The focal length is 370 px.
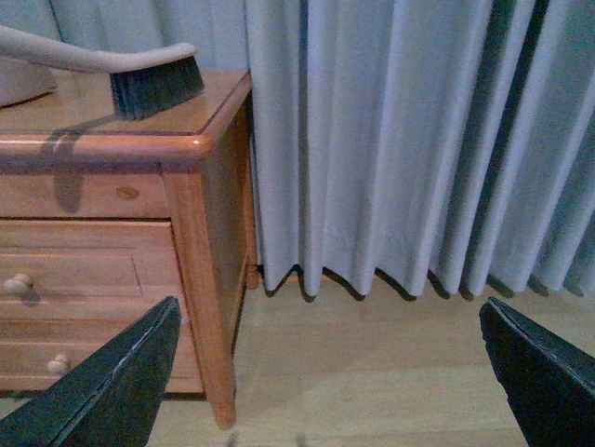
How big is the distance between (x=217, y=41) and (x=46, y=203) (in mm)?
405

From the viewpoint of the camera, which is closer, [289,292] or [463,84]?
[463,84]

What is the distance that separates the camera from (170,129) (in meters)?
0.36

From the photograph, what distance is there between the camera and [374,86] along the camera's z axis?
0.67 metres

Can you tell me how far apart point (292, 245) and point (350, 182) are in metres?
0.20

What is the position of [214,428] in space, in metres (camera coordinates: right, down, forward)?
(-0.139, 0.333, 0.611)

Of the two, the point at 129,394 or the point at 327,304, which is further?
the point at 327,304

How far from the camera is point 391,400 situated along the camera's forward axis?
0.68 metres

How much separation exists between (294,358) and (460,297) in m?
0.45

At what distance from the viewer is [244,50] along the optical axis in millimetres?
645

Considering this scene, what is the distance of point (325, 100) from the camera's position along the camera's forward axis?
2.083 feet

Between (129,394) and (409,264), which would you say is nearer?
(129,394)

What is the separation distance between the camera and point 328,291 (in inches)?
36.98

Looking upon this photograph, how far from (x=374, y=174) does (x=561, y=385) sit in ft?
2.20

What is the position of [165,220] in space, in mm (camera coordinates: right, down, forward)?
(-147, -9, 411)

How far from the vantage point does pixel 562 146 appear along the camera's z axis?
2.242 ft

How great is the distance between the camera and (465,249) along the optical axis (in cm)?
81.8

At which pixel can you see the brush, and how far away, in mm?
(140,78), 398 mm
